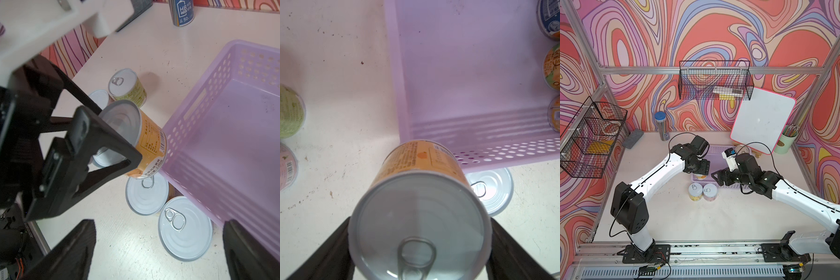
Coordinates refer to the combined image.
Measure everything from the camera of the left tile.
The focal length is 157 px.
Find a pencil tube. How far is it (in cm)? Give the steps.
Position in the image: (183, 12)
Endpoints: (170, 13), (193, 12)
Apparent size = √((193 - 170)² + (13 - 12)²) = 23 px
Physical size ≈ 6.4 cm
Depth = focal length · physical size / apparent size = 157 · 6.4 / 23 = 43.7 cm
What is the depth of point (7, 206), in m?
0.084
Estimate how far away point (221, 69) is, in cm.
29.6
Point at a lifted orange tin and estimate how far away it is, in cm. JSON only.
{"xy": [148, 135], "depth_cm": 16.7}
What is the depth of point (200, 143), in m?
0.319
